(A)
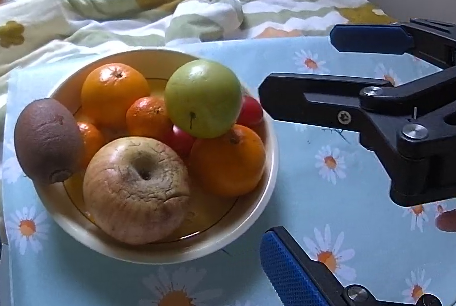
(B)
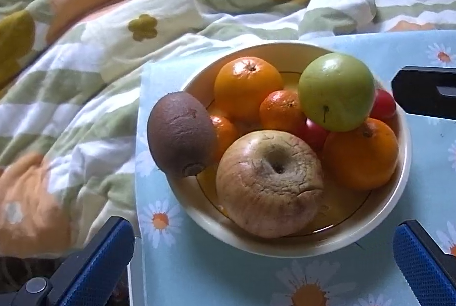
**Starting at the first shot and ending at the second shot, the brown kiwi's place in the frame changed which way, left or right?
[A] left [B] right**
B

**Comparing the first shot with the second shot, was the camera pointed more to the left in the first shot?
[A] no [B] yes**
A

